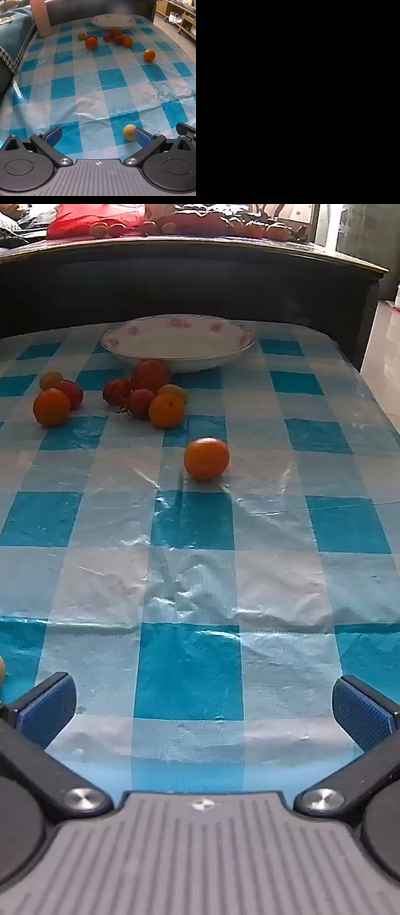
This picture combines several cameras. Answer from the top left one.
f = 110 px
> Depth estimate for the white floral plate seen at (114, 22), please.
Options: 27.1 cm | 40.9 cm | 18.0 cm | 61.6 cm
40.9 cm
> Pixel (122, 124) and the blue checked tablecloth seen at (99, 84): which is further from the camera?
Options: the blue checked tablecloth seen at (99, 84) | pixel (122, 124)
the blue checked tablecloth seen at (99, 84)
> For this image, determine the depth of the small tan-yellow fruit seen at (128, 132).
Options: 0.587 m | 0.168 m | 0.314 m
0.168 m
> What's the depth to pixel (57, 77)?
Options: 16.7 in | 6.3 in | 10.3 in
10.3 in
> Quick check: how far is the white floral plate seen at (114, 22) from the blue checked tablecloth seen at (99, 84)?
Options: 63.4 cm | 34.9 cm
34.9 cm
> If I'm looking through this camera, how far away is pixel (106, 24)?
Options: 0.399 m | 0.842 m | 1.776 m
0.399 m
